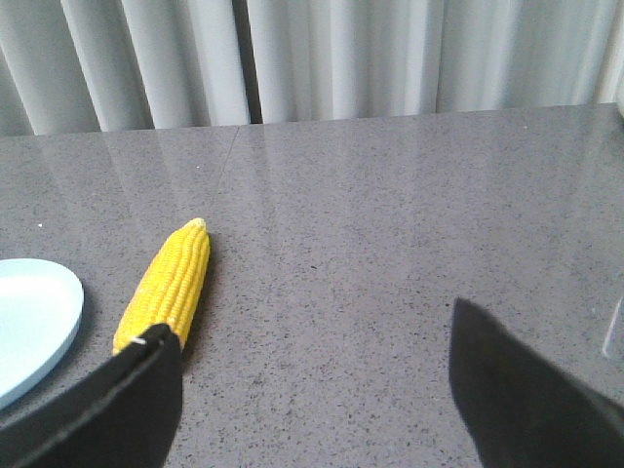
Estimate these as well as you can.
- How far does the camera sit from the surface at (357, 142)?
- About 67.5 centimetres.
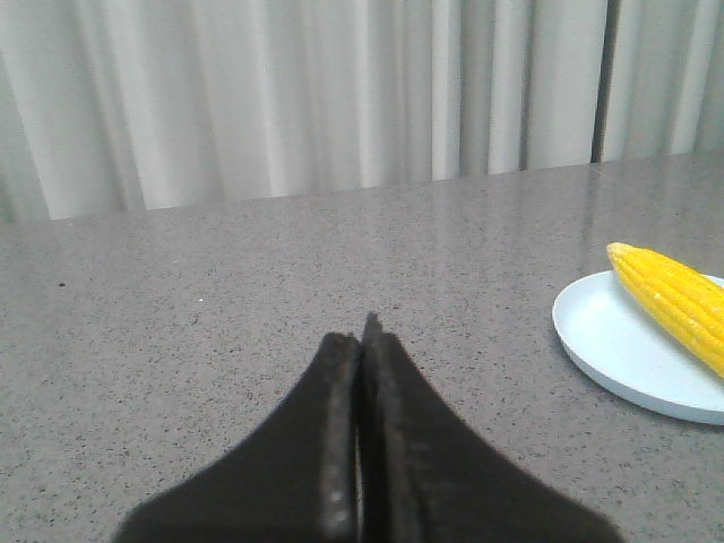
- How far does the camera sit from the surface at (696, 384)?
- About 38.1 centimetres.
